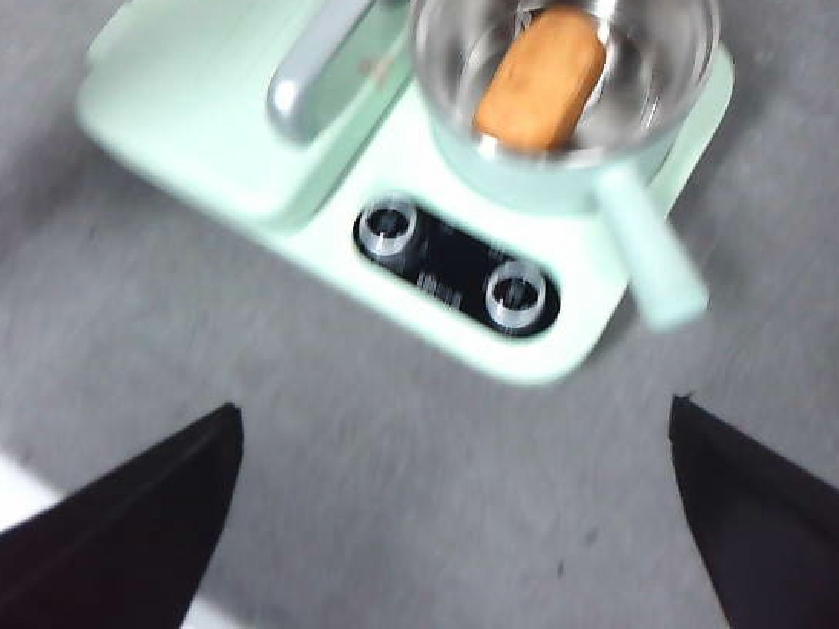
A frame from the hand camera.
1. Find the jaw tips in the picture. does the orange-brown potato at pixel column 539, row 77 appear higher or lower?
Higher.
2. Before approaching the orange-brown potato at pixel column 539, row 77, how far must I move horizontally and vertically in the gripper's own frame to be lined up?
Right by 41 millimetres, up by 32 millimetres.
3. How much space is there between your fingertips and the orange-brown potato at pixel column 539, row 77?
255 millimetres.
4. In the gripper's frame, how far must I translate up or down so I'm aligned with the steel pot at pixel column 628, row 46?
Up by 43 millimetres.
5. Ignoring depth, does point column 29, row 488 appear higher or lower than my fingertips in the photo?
Lower.
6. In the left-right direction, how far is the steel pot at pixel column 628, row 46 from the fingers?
Right by 94 millimetres.
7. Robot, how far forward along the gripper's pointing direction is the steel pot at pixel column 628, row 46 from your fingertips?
293 millimetres.
